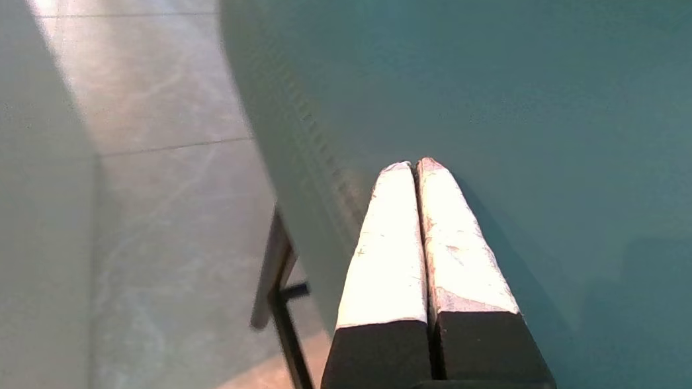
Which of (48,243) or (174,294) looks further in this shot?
(174,294)

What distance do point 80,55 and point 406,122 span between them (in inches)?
50.92

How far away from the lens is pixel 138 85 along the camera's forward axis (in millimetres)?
1146

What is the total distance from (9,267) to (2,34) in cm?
31.9

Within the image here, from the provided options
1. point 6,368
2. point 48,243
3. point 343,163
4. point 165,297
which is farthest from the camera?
point 165,297

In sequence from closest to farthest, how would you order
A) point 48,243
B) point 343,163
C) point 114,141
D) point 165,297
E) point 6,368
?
1. point 343,163
2. point 6,368
3. point 48,243
4. point 165,297
5. point 114,141

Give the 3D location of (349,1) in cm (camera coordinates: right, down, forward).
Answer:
(0.2, -10.8, 24.1)

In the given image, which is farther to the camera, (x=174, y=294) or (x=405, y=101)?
(x=174, y=294)

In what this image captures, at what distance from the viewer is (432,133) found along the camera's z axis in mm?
189

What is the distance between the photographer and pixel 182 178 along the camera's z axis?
3.143 ft

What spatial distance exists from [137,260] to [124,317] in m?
0.114

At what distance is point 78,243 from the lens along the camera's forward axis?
747 mm

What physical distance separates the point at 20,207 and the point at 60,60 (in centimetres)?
79.7

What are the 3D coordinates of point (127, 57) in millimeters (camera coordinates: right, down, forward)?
(-600, -376, 1221)

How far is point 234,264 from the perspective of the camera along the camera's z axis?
834 mm

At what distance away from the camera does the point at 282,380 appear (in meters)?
0.702

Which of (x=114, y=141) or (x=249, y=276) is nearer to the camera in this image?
(x=249, y=276)

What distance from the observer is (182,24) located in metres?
1.369

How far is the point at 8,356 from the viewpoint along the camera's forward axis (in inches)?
18.14

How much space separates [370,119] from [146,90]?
1105 mm

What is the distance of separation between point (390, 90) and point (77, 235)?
737 millimetres

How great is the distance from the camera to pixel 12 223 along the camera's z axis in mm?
523

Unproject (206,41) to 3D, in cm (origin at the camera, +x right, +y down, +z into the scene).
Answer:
(-41.8, -46.0, 131.9)
